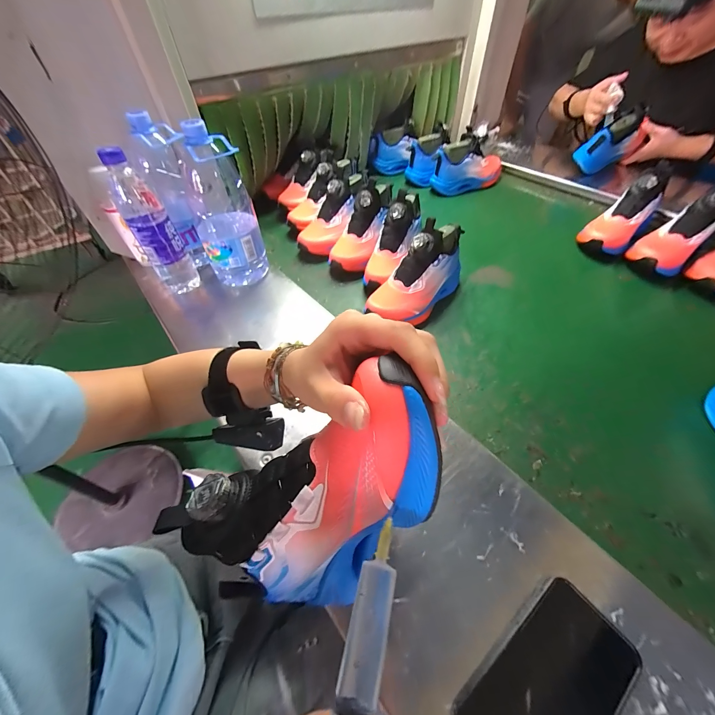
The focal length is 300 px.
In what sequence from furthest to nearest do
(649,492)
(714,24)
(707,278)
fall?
(714,24) > (707,278) > (649,492)

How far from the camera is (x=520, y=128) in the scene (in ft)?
4.955

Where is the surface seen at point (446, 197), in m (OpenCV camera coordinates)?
(0.257, -0.461, 0.867)

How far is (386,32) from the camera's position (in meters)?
0.701

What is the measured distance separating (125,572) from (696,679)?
532 mm

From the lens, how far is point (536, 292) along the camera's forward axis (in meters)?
0.584

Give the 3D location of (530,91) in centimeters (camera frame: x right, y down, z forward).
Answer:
(78.9, -121.4, 137.2)

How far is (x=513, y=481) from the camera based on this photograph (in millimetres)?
339

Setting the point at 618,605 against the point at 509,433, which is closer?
the point at 618,605

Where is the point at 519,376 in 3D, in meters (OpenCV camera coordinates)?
(0.248, 0.029, 0.463)

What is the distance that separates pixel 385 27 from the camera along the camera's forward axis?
0.696m

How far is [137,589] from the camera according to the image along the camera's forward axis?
0.321 meters

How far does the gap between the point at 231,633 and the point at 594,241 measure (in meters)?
0.890

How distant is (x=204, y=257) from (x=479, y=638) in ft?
2.289

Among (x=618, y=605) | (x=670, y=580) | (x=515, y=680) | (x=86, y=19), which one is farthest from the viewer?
(x=86, y=19)

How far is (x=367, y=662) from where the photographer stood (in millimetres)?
121

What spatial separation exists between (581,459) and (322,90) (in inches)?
35.39

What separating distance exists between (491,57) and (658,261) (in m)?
0.851

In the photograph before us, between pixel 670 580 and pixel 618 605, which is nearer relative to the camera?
pixel 618 605

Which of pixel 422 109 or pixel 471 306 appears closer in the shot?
pixel 471 306

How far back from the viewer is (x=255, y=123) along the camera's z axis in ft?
2.126

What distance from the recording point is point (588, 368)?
474mm

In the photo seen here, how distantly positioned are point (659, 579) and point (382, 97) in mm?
1072
